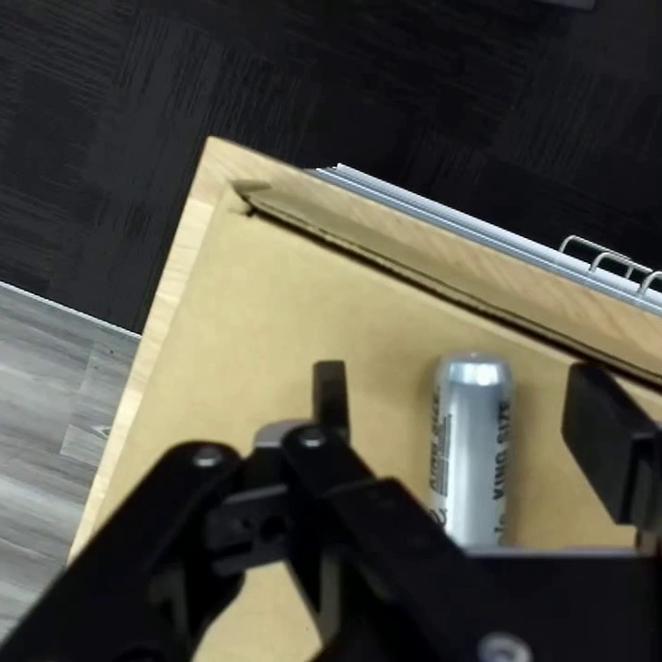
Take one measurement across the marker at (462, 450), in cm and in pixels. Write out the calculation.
True size ~ 1.9 cm
Edge pixels: (432, 449), (506, 452)
Size in pixels = sqrt((506 - 432)**2 + (452 - 449)**2) = 74 px
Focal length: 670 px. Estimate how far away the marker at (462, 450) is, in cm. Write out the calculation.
Depth = focal length * true size / size in pixels = 670 * 1.9 / 74 = 17.2 cm
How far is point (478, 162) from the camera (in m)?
1.086
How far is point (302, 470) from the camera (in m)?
0.113
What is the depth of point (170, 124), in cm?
108.3
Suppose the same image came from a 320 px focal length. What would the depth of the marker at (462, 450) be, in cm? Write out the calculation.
Depth = focal length * true size / size in pixels = 320 * 1.9 / 74 = 8.2 cm
